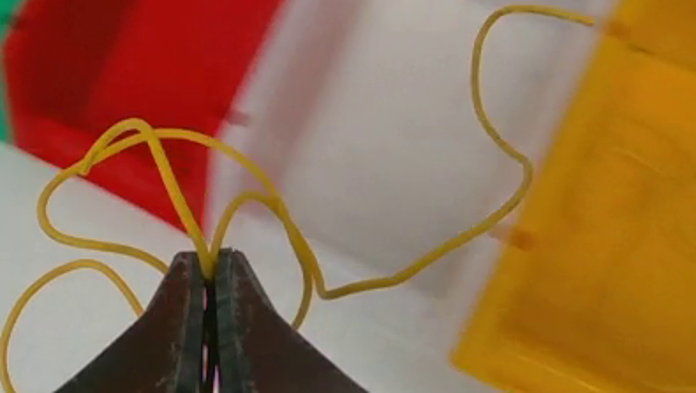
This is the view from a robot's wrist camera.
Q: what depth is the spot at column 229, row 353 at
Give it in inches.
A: 3.7 in.
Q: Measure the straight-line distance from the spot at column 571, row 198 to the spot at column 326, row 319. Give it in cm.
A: 12.8 cm.
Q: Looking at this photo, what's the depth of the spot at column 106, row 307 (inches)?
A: 15.6 in.
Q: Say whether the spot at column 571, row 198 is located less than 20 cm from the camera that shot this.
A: No.
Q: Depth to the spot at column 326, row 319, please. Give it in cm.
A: 38.1 cm.
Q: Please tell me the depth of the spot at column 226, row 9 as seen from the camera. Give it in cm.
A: 40.9 cm.
